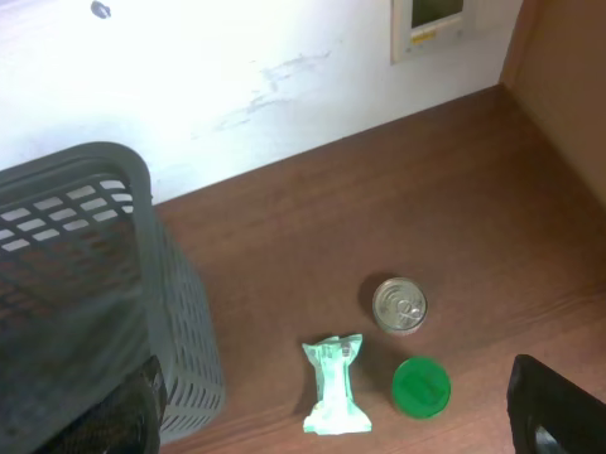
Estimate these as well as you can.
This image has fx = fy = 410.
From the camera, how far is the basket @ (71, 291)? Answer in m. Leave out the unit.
0.579
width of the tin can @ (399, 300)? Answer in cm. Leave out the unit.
7.2
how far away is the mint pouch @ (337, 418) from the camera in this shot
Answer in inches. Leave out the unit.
19.6
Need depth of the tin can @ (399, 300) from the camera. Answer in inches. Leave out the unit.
22.1
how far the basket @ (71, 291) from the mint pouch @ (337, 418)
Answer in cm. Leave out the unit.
41.3
